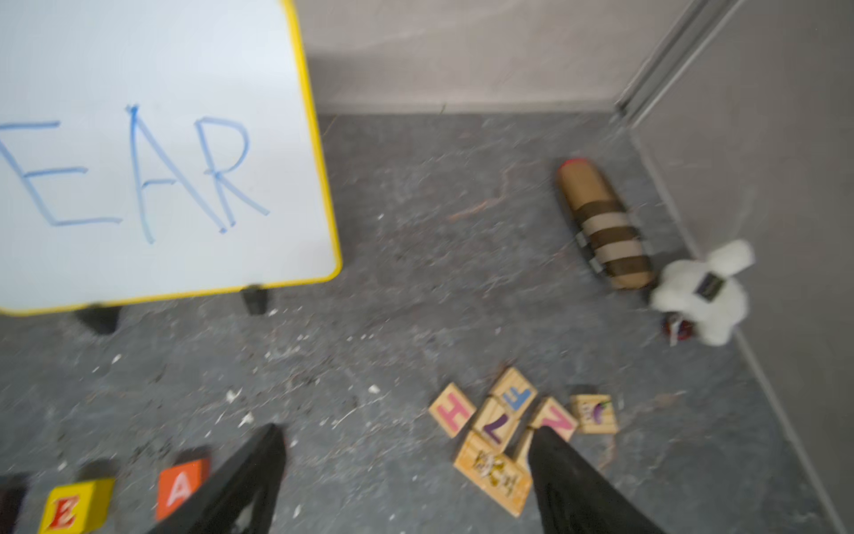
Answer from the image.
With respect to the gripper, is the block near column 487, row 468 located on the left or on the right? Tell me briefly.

Right.

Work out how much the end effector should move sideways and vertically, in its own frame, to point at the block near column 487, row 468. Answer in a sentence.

It's 2.4 inches right and 6.3 inches down.

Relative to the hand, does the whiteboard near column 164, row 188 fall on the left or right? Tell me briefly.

Left.

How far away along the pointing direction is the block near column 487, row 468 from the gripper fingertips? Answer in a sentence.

That'd be 3.5 inches.

